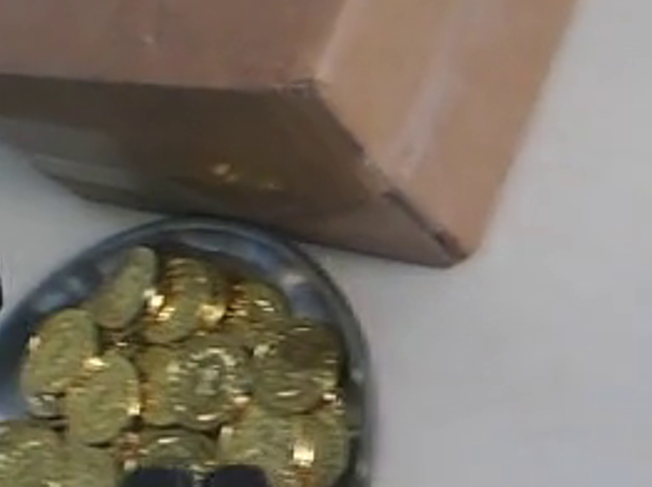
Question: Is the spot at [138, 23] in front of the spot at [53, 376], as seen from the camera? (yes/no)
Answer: yes

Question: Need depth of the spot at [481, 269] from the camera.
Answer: approx. 400 mm

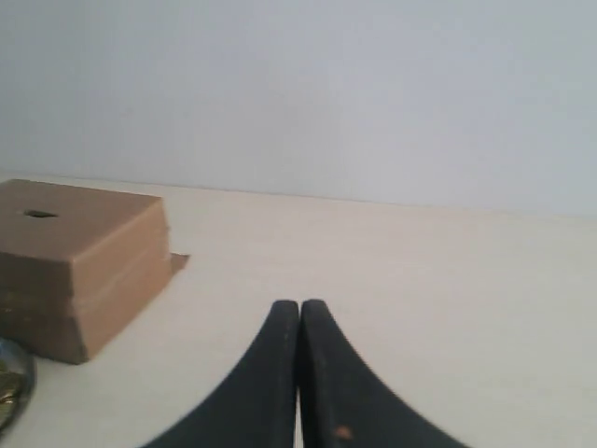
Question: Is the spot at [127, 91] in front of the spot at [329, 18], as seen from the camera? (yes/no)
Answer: no

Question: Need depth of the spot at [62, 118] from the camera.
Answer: approx. 782 mm

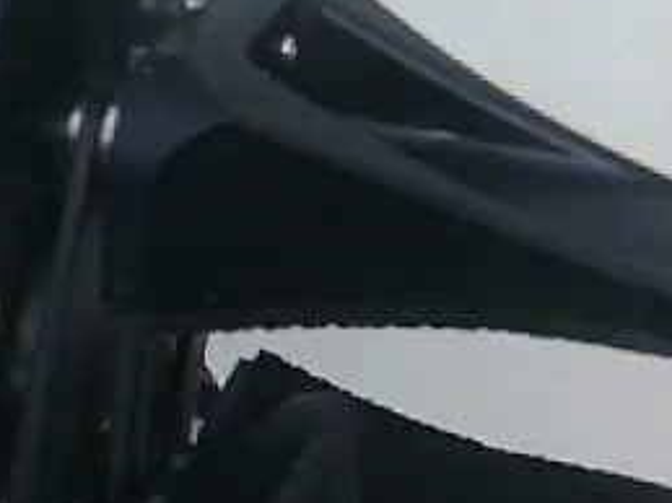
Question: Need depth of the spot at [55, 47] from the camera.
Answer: approx. 127 mm

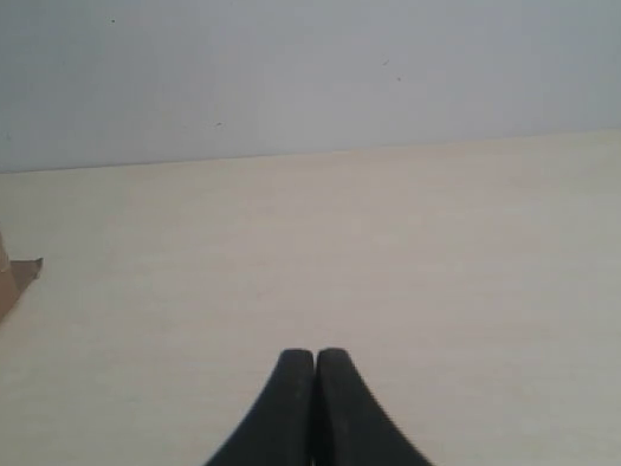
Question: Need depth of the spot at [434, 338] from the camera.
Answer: approx. 413 mm

